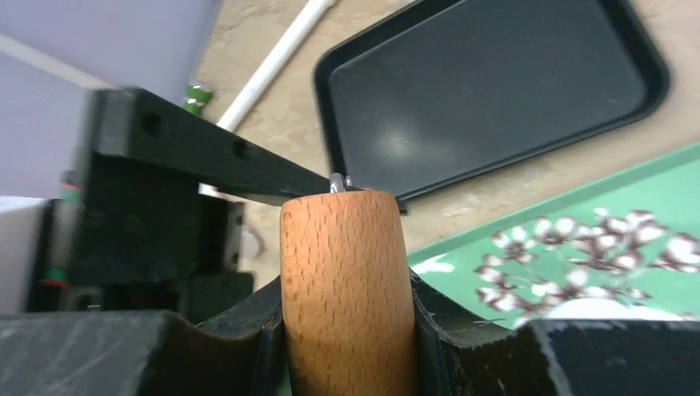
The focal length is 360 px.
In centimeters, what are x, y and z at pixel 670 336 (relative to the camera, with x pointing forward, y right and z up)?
(3.3, 2.9, -1.2)

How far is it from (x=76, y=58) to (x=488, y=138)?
63.3 centimetres

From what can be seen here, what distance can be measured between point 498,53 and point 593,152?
15.0 centimetres

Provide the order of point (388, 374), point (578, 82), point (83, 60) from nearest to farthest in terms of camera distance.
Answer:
point (388, 374) → point (578, 82) → point (83, 60)

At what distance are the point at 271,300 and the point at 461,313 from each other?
0.047 metres

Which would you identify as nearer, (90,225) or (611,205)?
(90,225)

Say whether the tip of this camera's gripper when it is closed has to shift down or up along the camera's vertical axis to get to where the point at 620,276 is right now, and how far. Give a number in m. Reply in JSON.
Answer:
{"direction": "down", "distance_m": 0.038}

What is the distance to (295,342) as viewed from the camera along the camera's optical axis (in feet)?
0.265

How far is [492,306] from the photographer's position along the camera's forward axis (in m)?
0.349

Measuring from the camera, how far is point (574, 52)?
36.2 centimetres

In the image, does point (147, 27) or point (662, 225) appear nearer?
point (662, 225)

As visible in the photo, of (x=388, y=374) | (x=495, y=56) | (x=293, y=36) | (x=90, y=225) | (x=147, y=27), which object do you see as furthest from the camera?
(x=147, y=27)

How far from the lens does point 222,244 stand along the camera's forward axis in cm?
17.7

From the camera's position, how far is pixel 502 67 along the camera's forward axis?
39.5 cm

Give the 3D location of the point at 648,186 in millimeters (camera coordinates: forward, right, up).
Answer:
(311, 256, 15)

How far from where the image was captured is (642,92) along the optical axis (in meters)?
0.325

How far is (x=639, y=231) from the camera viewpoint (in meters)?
0.307

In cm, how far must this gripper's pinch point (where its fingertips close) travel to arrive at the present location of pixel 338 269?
6.8

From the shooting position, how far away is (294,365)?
0.081 metres

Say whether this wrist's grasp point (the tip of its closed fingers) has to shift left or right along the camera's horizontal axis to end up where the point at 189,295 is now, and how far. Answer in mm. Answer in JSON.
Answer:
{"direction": "left", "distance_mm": 67}

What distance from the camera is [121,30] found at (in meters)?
0.603

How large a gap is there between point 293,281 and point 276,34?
59.0cm

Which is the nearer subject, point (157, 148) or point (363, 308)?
point (363, 308)

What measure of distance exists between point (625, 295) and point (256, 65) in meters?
0.577

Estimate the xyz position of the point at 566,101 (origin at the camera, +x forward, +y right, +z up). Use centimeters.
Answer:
(35.6, 21.1, 10.2)

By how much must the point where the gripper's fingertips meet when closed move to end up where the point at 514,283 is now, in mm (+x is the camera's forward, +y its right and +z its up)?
(196, 154, -51)

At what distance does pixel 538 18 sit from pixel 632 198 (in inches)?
8.47
